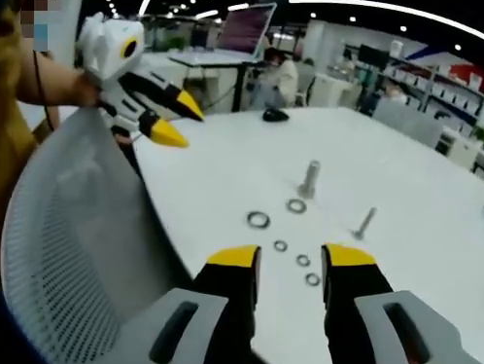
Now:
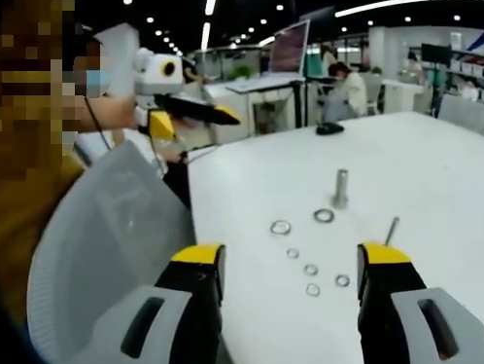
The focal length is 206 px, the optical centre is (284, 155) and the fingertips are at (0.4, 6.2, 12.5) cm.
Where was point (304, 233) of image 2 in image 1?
[283, 223]
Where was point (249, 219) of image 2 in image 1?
[222, 208]
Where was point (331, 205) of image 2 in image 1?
[300, 195]
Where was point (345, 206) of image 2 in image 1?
[313, 196]
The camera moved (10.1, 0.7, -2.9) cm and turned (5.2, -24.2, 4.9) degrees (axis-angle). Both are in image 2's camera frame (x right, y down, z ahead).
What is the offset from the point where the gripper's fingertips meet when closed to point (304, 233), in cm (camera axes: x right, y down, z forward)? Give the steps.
Match in image 1: (283, 223)
Lens distortion: small
Corrected for the turn = (283, 223) rotated by (-5.2, 24.2, -4.9) degrees = (385, 249)
Disparity in x = 385 - 304 = 81 px
Pixels from centre = 385 - 284 = 101 px
Depth = (focal length * move right - pixels from centre * move ahead) / disparity = (206 * 10.1 - 101 * (-2.9)) / 81 = (2080.6 - (-292.9)) / 81 = 2373.5 / 81 = 29.3 cm
Right of the camera ~ 3.0 cm
Down from the camera ~ 11.7 cm
From the fingertips = (right, down, depth) - fingertips = (3.0, 11.7, 29.3) - (0.4, 6.2, 12.5) = (2.6, 5.5, 16.8) cm
Would closing now pinch that exact spot? no
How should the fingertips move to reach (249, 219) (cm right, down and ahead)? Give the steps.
Match in image 1: (222, 208)
Lens distortion: small
Corrected for the turn = (222, 208) rotated by (-5.2, 24.2, -4.9) degrees = (316, 228)
Disparity in x = 316 - 249 = 67 px
Pixels from centre = 316 - 284 = 32 px
Depth = (focal length * move right - pixels from centre * move ahead) / disparity = (206 * 10.1 - 32 * (-2.9)) / 67 = (2080.6 - (-92.8)) / 67 = 2173.4 / 67 = 32.4 cm
Right of the camera ~ -5.8 cm
Down from the camera ~ 10.6 cm
From the fingertips = (right, down, depth) - fingertips = (-5.8, 10.6, 32.4) - (0.4, 6.2, 12.5) = (-6.2, 4.4, 19.9) cm
Would closing now pinch that exact spot? no
